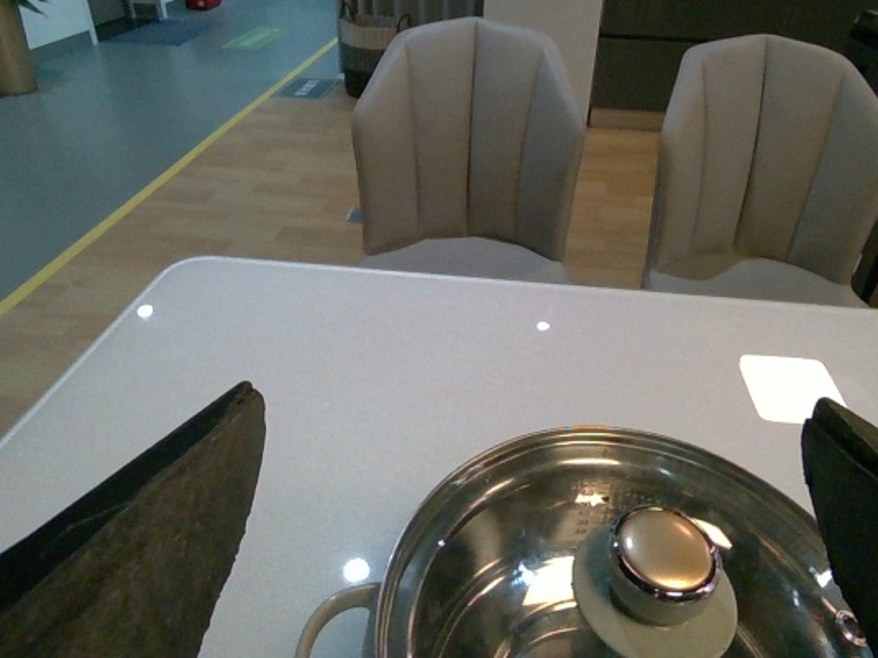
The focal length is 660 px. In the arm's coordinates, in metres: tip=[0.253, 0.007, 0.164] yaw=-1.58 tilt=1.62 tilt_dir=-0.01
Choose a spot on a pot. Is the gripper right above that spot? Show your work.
Pot: at (440, 502)
Spot straight below the gripper: below the image
Offset right in the image ≈ -0.019 m
Offset up in the image ≈ 0.174 m
Image right, in the arm's axes = (cos(yaw), sin(yaw)) = (cos(-1.58), sin(-1.58)) = (-0.009, -1.000)
Image up, in the arm's axes = (-sin(yaw), cos(yaw)) = (1.000, -0.009)
Move = offset right × image right + offset up × image up = -0.019 × (-0.009, -1.000) + 0.174 × (1.000, -0.009) = (0.174, 0.017) m
New position = tip + move = (0.253, 0.007) + (0.174, 0.017) = (0.427, 0.024) m
Length of the move = √(0.174² + 0.017²) = 0.175 m
Lined up (within 0.02 m)? 0.175 ≥ 0.02, so no
